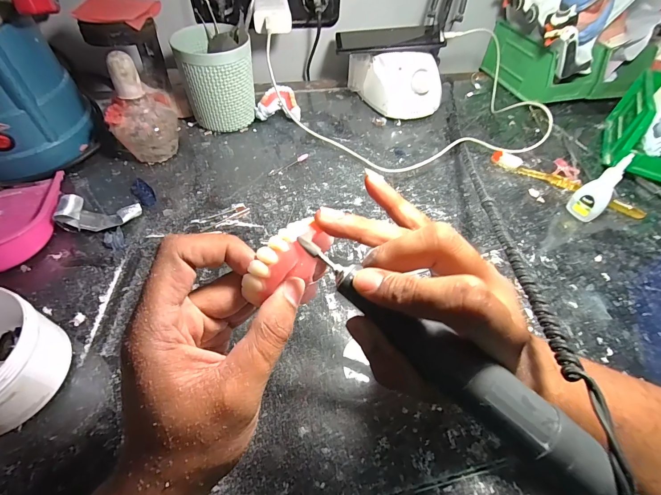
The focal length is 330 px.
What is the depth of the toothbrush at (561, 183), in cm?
42.9
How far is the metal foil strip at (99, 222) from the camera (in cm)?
34.4
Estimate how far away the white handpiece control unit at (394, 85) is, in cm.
50.5
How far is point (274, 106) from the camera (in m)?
0.468
